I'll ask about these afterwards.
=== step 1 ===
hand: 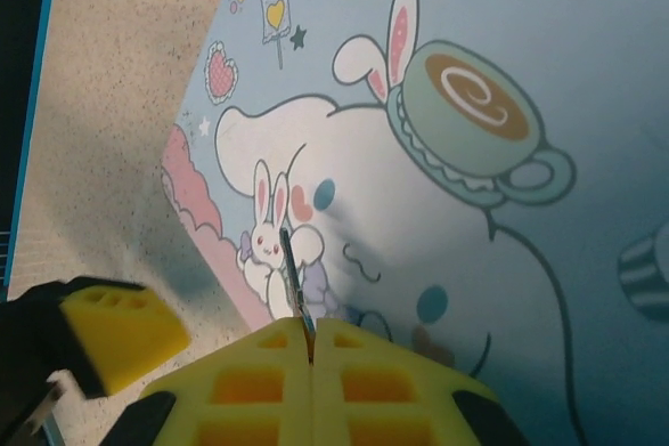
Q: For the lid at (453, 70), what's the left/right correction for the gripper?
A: 2.6 cm right
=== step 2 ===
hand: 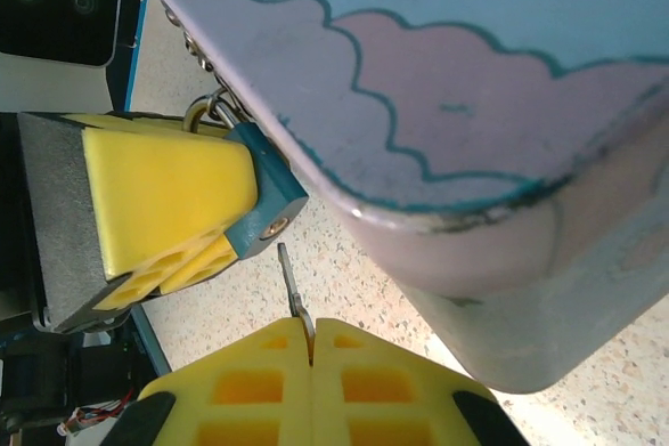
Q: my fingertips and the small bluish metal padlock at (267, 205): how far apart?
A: 3.1 cm
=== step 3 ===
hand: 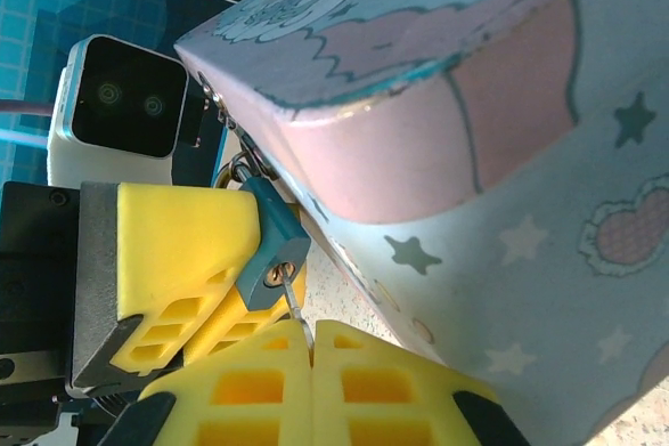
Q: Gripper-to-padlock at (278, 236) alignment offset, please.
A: 0.8 cm left; 1.5 cm up
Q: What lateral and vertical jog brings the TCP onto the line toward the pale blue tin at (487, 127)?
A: 1.8 cm right; 5.6 cm up
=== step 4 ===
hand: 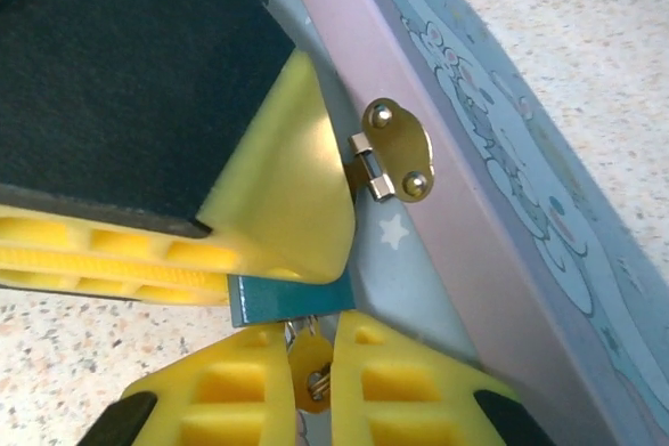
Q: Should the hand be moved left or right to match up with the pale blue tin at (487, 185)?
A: Right
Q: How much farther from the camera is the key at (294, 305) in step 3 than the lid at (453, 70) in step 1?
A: 3.3 cm
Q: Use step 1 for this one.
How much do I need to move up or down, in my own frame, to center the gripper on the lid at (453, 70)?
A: 5.3 cm up
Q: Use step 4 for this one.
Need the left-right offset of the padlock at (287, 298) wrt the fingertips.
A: 0.5 cm left
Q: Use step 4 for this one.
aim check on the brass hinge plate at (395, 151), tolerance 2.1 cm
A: No
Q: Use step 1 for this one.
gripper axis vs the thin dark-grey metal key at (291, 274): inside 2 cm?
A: Yes
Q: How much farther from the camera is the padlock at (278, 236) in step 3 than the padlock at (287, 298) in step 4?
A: 2.1 cm
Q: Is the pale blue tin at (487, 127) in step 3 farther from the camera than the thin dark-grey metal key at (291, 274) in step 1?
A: No
